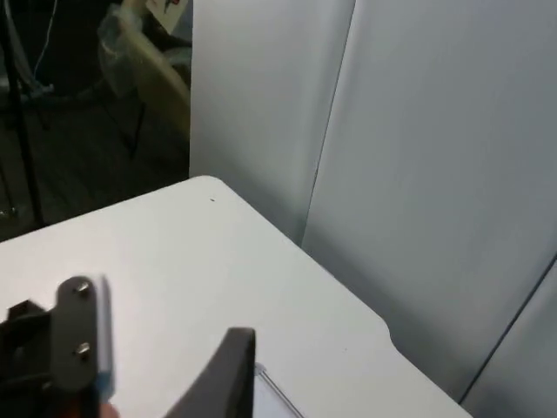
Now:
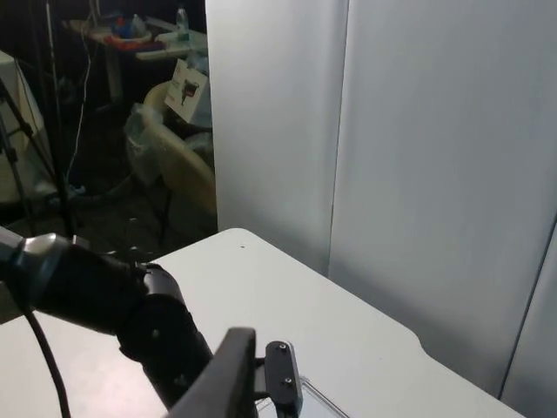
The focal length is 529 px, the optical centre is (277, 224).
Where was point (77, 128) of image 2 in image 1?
[48, 18]
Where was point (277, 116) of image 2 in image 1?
[266, 57]
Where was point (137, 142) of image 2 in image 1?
[111, 48]
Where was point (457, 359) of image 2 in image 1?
[426, 353]
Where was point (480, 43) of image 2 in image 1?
[521, 20]
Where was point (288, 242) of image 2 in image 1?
[264, 198]
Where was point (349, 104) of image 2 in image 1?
[351, 61]
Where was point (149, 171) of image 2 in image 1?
[122, 82]
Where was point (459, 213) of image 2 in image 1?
[457, 209]
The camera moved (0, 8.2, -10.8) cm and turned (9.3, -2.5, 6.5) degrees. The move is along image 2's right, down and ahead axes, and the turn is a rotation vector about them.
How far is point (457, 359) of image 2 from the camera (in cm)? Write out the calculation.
In image 1: (426, 353)
Lens distortion: small
Without the rotation = (426, 353) rotated by (-9.3, 2.5, -6.5) degrees = (480, 430)
Shift in y = 430 - 359 = 71 px
Pixels from centre = 430 - 224 = 206 px
Depth = (focal length * move down - pixels from centre * move ahead) / shift = (529 * 8.2 - 206 * (-10.8)) / 71 = (4337.8 - (-2224.8)) / 71 = 6562.6 / 71 = 92.4 cm
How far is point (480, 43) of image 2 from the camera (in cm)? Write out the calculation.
In image 1: (521, 20)
Lens distortion: small
Without the rotation = (521, 20) rotated by (-9.3, 2.5, -6.5) degrees = (517, 84)
Shift in y = 84 - 43 = 41 px
Pixels from centre = 84 - 224 = -140 px
Depth = (focal length * move down - pixels from centre * move ahead) / shift = (529 * 8.2 - (-140) * (-10.8)) / 41 = (4337.8 - 1512) / 41 = 2825.8 / 41 = 68.9 cm
